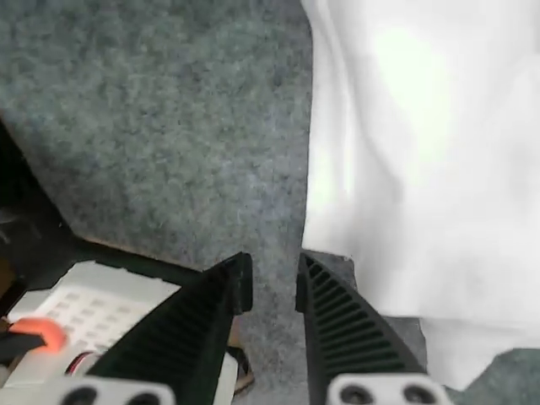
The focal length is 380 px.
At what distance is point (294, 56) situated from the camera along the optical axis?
0.114 metres

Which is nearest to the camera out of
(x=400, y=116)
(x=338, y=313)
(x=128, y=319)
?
(x=338, y=313)

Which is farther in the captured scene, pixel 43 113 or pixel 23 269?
pixel 23 269

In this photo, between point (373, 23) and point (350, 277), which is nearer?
point (373, 23)

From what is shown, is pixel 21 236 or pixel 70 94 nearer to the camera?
pixel 70 94

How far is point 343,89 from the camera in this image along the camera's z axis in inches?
4.63

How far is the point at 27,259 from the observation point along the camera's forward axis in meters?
0.165

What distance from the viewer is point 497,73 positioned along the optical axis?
0.364 feet

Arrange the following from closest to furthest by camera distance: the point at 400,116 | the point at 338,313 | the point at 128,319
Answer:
the point at 338,313 → the point at 400,116 → the point at 128,319

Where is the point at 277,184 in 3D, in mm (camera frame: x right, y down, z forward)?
(0, -7, 139)

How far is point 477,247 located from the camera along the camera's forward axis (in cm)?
14.5

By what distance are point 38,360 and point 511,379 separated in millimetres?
224

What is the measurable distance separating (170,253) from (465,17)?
13.5cm

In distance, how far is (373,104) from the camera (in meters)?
0.119

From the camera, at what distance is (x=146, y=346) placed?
0.087 metres

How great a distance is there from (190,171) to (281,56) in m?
0.053

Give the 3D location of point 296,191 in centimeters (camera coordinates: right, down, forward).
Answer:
(0.7, -0.4, 14.0)

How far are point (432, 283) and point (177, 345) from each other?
109 millimetres

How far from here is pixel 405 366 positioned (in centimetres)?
8.3

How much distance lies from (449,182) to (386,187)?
21mm

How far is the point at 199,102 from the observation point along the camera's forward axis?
0.125m

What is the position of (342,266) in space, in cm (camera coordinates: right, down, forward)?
(2.6, 2.6, 15.7)

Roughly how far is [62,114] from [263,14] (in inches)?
3.06
